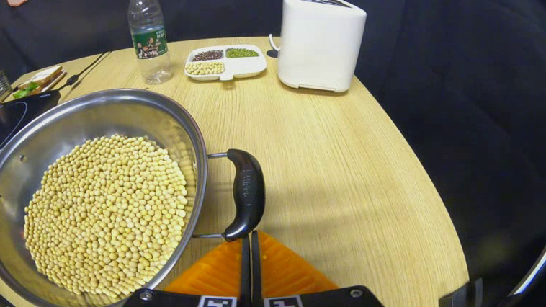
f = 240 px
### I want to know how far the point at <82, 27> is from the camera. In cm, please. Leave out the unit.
42.5

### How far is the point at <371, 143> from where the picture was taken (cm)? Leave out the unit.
27.9

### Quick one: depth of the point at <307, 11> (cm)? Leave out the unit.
24.5

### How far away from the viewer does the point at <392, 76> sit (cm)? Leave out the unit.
65.2

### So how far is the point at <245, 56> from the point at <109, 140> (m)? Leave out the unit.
0.310

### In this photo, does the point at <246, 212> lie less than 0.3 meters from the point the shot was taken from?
yes

